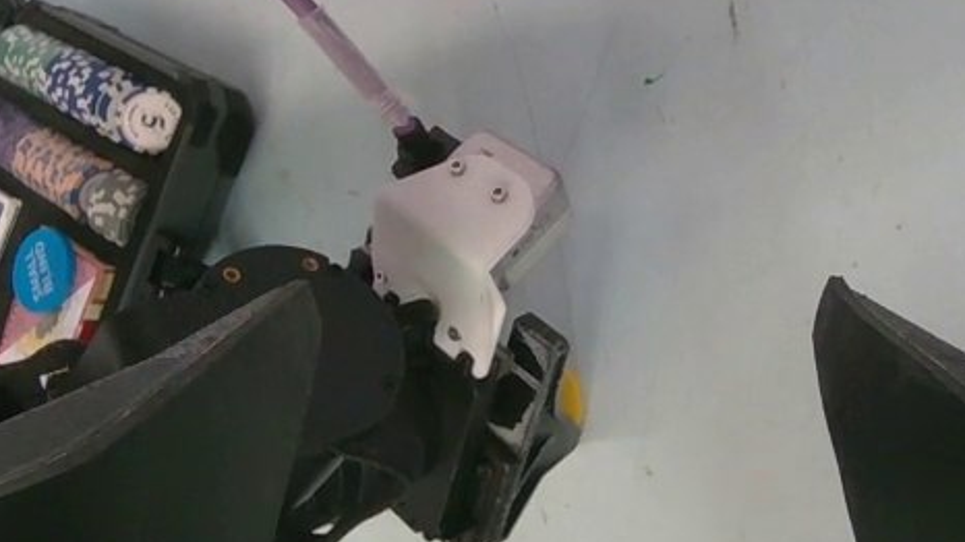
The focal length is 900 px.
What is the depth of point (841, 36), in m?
0.390
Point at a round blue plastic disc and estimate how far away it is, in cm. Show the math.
Pixel: (48, 255)
Edges: (43, 228), (43, 313)
Span in the image = 313 − 228 = 85 px
Actual span ≈ 5.0 cm
Distance from the camera = focal length × actual span / span in the image = 900 × 5.0 / 85 = 52.9 cm
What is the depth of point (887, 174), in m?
0.374
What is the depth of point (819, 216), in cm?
38.5
